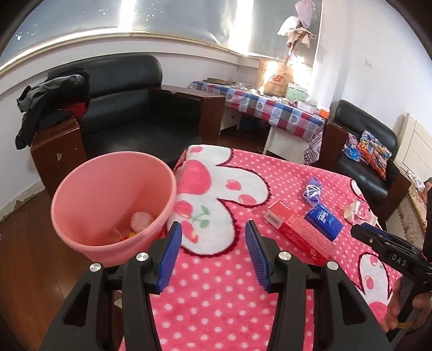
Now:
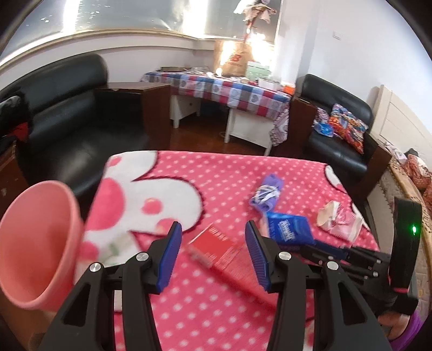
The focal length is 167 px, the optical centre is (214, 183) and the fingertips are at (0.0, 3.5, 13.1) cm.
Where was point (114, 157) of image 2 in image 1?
[193, 146]
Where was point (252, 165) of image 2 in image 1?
[299, 170]
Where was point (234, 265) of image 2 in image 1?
[296, 225]
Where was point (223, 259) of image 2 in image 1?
[289, 220]
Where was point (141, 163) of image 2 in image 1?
[220, 154]
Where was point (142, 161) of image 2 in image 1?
[220, 153]
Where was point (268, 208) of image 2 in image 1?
[315, 201]
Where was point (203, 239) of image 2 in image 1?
[276, 207]
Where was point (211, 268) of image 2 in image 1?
[280, 226]
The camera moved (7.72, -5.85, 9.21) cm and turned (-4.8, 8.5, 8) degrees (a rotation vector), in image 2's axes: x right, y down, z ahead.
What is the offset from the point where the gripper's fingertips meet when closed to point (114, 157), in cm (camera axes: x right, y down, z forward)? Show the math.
Match in image 1: (193, 146)
Lens distortion: too large to triangulate
Depth by eye ~ 28.2 cm
Right of the camera ~ -19.8 cm
Down from the camera ~ -5.1 cm
From the fingertips = (right, down, depth) - fingertips = (-19.8, -5.1, 28.2) - (0.0, 3.5, 13.1) = (-19.8, -8.6, 15.1) cm
Would closing now pinch that exact spot? no
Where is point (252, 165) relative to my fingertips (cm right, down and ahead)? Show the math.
Match in image 1: (299, 170)
Lens distortion: too large to triangulate
Depth by eye ~ 32.0 cm
Right of the camera ~ 7.3 cm
Down from the camera ~ -3.6 cm
From the fingertips = (right, down, depth) - fingertips = (7.3, -3.6, 32.0) - (0.0, 3.5, 13.1) = (7.3, -7.1, 18.9) cm
Would closing now pinch that exact spot? no
